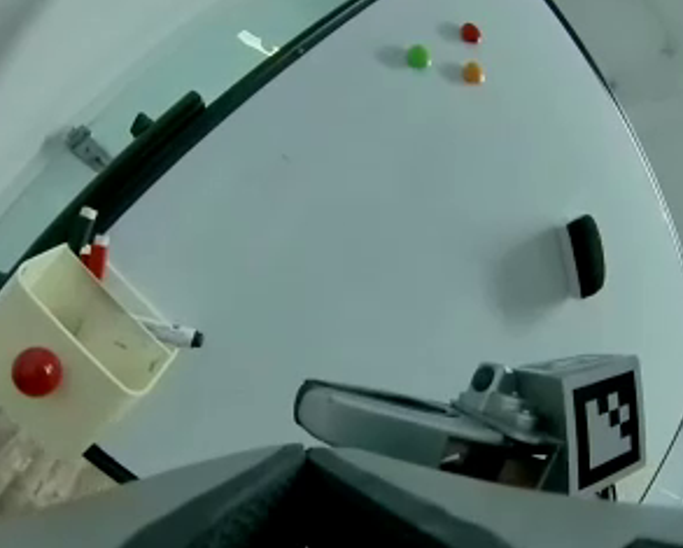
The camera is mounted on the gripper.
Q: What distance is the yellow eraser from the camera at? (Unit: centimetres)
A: not found
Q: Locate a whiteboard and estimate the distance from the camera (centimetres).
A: (446, 215), 38.7 centimetres
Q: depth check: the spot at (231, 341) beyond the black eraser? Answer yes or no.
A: no
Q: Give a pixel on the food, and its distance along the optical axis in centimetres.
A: not in the image
